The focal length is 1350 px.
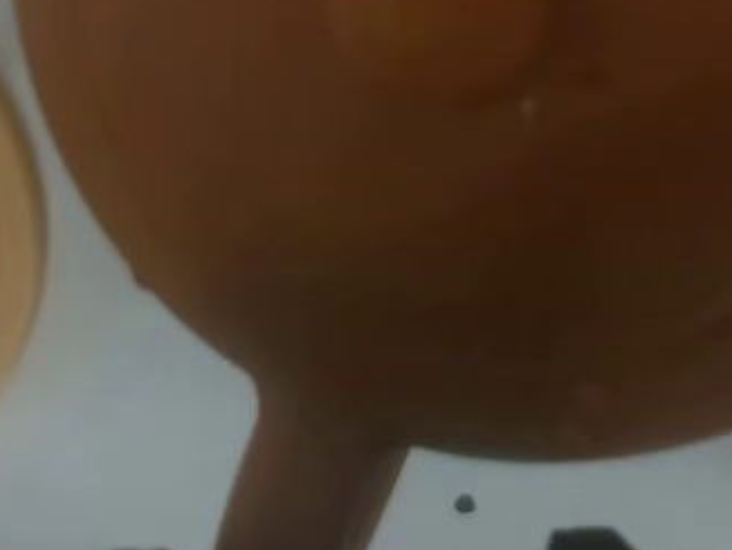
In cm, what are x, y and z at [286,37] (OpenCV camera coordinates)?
(-0.6, -1.7, 9.4)

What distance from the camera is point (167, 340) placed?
6.69 inches

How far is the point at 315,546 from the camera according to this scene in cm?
11.3

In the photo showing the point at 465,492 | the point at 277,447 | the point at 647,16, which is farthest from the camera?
the point at 465,492

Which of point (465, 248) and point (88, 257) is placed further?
point (88, 257)

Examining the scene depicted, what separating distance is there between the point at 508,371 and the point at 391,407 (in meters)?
0.01

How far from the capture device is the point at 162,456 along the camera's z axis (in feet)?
0.57

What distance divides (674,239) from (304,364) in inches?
1.15

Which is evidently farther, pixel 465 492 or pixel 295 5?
pixel 465 492

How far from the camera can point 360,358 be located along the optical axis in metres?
0.10

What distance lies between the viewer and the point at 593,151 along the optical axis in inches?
3.57

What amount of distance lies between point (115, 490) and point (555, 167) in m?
0.10

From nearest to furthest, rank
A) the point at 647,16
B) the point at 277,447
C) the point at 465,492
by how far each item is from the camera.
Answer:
1. the point at 647,16
2. the point at 277,447
3. the point at 465,492

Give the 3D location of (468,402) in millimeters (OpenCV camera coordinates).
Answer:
(8, 10, 102)

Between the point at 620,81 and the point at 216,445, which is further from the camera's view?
the point at 216,445

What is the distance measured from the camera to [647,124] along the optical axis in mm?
90

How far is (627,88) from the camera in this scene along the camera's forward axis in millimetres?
89

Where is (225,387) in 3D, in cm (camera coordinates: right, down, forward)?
(-1.8, 1.4, 17.0)

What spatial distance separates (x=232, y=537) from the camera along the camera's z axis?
115 mm

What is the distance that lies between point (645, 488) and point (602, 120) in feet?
0.27

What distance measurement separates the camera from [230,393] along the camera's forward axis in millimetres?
170
